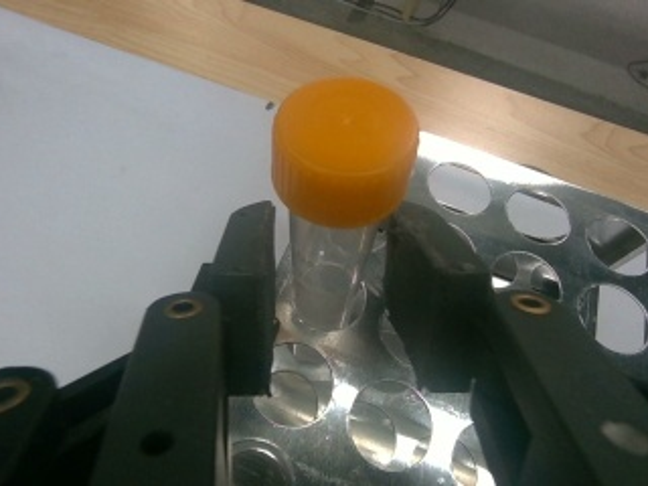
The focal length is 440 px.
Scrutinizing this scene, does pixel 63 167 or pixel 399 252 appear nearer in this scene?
pixel 399 252

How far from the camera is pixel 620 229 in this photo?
0.13 meters

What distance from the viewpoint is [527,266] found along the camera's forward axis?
12.0 centimetres

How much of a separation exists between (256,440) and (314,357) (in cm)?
2.2

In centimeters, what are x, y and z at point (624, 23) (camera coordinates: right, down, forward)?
(100.1, -73.4, 151.9)

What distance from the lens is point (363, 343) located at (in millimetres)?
103

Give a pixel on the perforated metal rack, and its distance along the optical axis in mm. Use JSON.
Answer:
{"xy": [570, 252], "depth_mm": 124}

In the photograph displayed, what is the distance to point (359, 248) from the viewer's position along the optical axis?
0.07 meters

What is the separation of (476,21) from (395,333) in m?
1.59

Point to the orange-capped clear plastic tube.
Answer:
[337,203]

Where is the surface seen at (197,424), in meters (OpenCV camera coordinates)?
(-0.014, 0.021, 0.049)

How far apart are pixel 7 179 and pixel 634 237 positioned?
24.7 centimetres

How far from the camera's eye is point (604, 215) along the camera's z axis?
0.432 feet

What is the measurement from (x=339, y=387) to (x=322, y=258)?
0.04 metres

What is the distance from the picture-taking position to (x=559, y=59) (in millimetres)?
1383

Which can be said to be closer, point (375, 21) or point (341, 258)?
point (341, 258)

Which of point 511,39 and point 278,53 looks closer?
point 278,53

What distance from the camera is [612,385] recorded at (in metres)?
0.06

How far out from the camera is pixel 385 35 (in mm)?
1345
